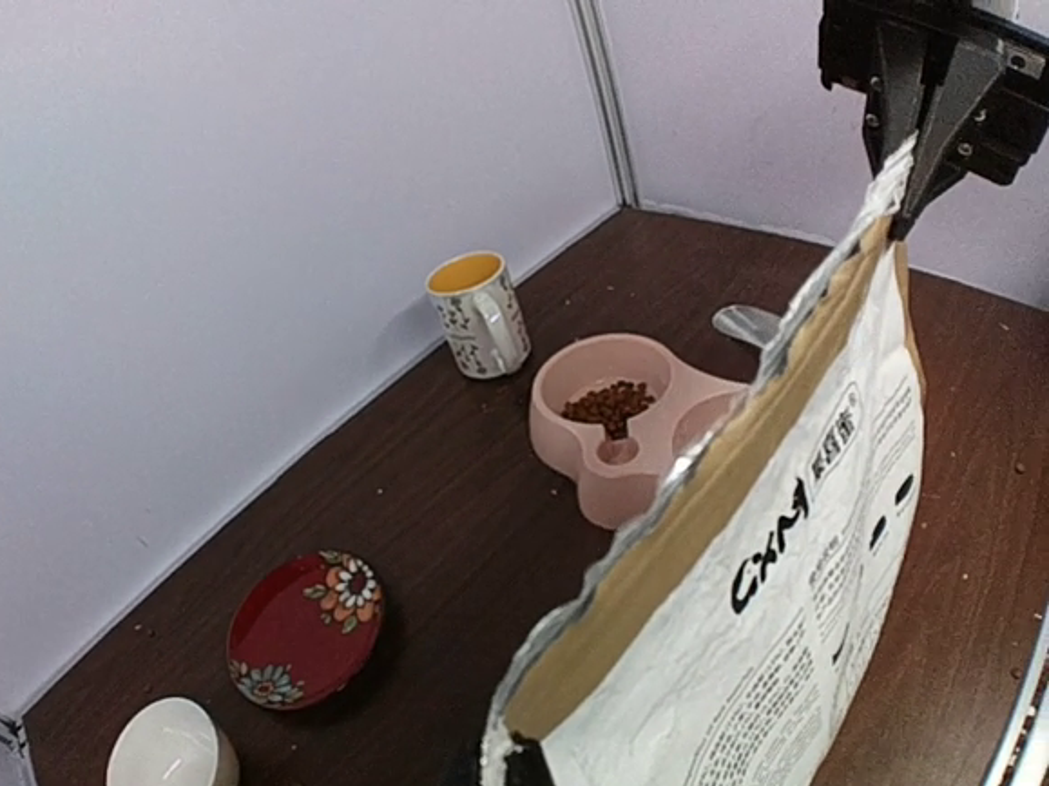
What's the end-to-end length of the small white cup at pixel (488,339) in cm? 14.1
What is the distance between the camera and the red flowered saucer in cm? 49.8
